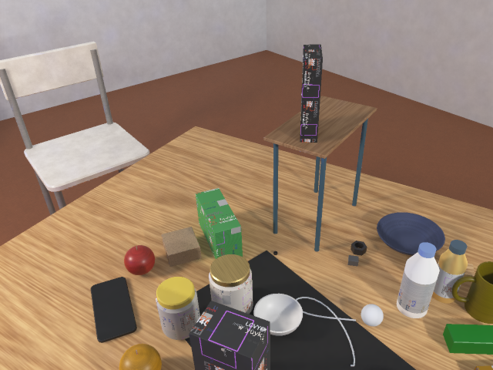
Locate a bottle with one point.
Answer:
[450, 270]

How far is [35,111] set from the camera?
3.410 m

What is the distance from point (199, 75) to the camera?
3.982 metres

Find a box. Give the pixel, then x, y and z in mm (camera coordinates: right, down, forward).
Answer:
(310, 92), at (127, -182, 847)

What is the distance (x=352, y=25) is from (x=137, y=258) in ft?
10.474

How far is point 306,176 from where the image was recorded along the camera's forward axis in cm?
132.0

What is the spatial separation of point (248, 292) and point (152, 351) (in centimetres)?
20.8

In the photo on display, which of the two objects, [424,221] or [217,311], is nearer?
[217,311]

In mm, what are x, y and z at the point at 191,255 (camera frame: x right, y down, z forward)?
(-131, 167, 1017)

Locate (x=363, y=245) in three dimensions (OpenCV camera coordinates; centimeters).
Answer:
(28.1, 14.5, 103.1)

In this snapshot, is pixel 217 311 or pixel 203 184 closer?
pixel 217 311

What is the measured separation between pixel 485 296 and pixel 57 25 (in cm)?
338.0

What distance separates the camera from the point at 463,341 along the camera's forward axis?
30.77 inches

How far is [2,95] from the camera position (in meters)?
3.222

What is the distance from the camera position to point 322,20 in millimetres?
3793

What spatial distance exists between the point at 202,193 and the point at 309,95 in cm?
38.9

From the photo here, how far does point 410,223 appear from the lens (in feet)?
3.597

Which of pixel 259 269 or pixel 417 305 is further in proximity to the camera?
pixel 259 269

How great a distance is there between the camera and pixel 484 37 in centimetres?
275.3
